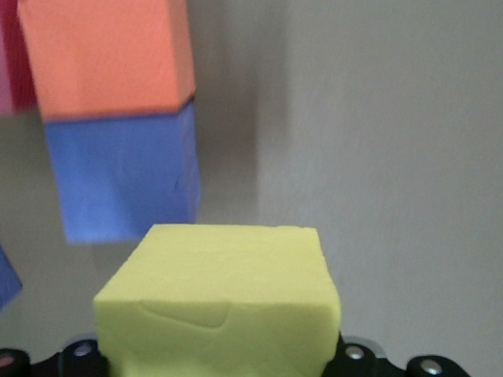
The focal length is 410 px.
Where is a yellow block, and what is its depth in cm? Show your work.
Pixel: (219, 317)
Edge pixels: (97, 321), (340, 321)
Size in the image = 340 - 97 = 243 px
Actual size ~ 6.3 cm
Depth = focal length * actual size / size in the image = 410 * 6.3 / 243 = 10.6 cm
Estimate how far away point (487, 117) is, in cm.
24.1
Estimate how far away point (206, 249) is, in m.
0.13
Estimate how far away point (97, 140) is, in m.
0.18
